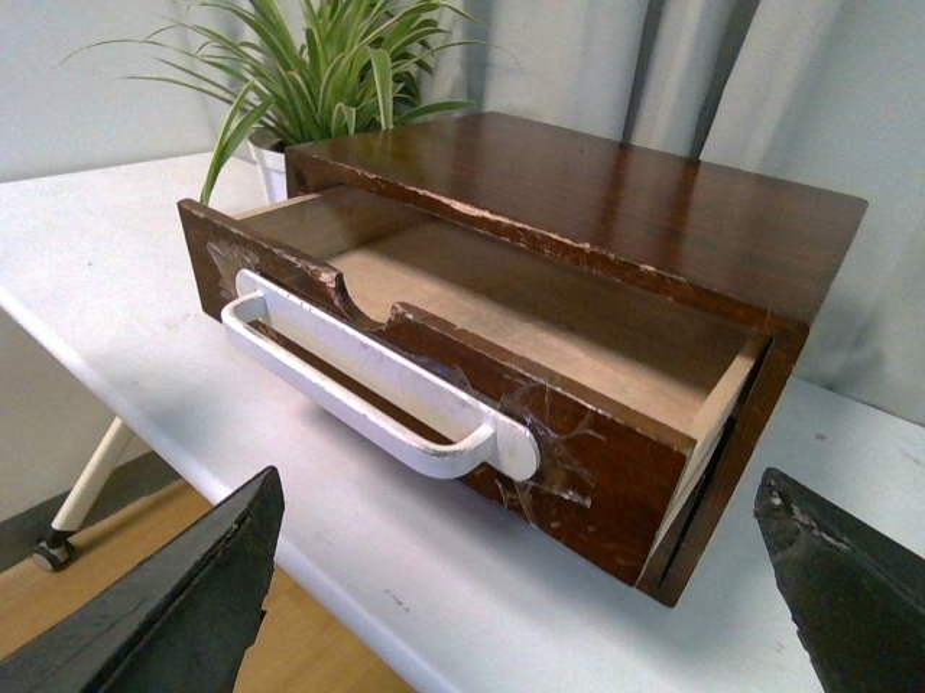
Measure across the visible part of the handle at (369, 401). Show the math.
True span ≈ 3.9 cm
Endpoints: (354, 427), (397, 354)
Span in the image = sqrt((397 - 354)^2 + (427 - 354)^2) = 85 px
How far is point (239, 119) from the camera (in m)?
0.706
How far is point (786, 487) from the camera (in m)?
0.091
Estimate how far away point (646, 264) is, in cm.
28.2
